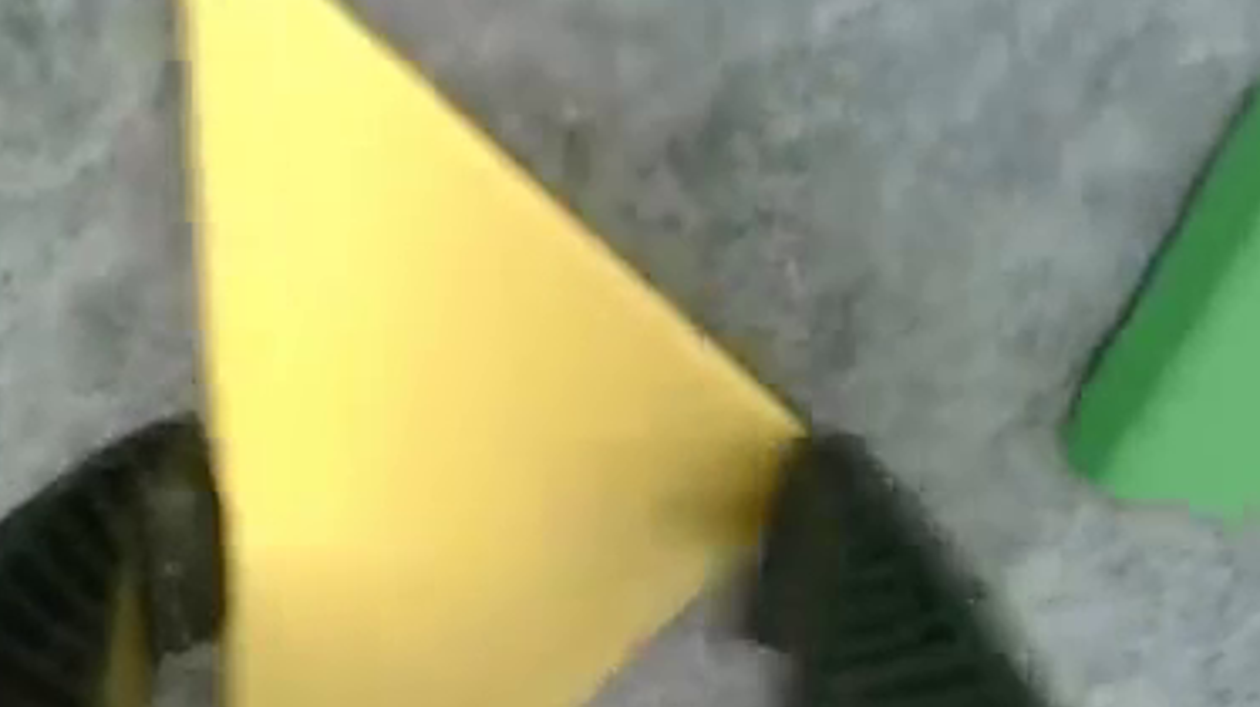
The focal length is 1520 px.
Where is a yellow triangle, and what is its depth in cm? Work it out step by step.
Pixel: (490, 459)
Endpoints: (213, 443), (785, 408)
Size in the image = √((785 − 213)² + (443 − 408)²) = 573 px
Physical size ≈ 4.5 cm
Distance = focal length × physical size ÷ size in the image = 1520 × 4.5 ÷ 573 = 11.9 cm
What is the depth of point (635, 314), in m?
0.114
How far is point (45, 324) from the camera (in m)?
0.113
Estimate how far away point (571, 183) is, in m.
0.113
